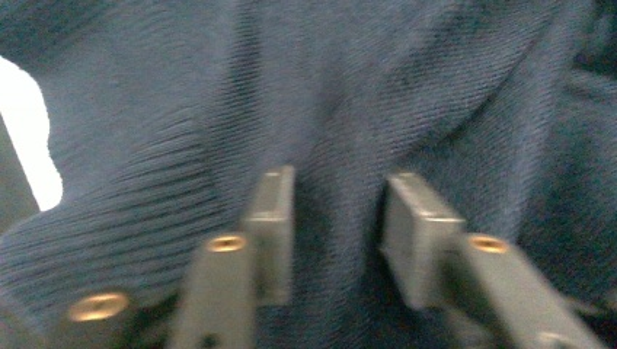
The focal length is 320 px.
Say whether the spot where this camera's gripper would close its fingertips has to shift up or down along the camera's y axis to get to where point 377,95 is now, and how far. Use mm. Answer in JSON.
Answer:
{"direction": "up", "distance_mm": 33}

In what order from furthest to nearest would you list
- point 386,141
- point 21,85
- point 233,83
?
point 21,85, point 233,83, point 386,141

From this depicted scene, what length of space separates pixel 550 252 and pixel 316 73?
99 mm

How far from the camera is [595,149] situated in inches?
4.16

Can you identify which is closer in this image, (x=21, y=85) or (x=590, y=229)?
(x=590, y=229)

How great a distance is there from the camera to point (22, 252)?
91 millimetres

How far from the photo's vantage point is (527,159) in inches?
3.86

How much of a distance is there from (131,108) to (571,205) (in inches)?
6.41

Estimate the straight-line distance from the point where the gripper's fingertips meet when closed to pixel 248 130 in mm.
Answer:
39

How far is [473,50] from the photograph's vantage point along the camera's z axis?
10.3 centimetres

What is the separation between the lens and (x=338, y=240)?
0.091 metres

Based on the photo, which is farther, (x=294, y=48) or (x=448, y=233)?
(x=294, y=48)

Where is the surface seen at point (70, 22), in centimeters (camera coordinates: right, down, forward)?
(-9.7, -6.3, 12.8)

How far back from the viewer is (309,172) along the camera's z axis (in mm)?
99

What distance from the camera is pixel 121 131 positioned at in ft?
0.390

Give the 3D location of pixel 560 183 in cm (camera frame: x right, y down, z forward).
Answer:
(8.7, 0.3, 10.8)

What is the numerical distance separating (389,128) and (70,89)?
131 millimetres

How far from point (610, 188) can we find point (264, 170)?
11.1 centimetres

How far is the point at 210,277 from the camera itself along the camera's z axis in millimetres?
58

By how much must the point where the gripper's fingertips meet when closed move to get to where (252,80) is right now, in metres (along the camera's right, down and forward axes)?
(-0.029, -0.043, 0.005)

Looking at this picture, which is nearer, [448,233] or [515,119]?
[448,233]

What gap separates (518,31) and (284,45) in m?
0.084

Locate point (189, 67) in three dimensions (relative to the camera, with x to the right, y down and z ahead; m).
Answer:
(-0.047, -0.043, 0.125)

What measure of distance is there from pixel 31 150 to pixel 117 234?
0.074 metres

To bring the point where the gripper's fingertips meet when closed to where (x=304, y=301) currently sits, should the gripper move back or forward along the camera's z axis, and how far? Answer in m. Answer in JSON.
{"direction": "back", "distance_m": 0.022}

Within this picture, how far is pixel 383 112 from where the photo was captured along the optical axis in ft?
0.313

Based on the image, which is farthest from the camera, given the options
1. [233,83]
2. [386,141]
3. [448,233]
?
[233,83]
